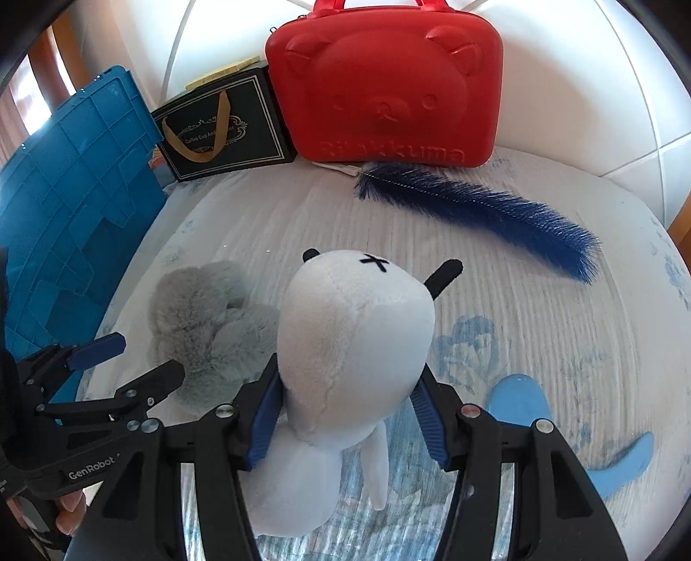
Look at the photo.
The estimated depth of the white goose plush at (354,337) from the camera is 7.7 centimetres.
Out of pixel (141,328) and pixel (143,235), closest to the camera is pixel (141,328).
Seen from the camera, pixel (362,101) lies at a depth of 25.0 centimetres.
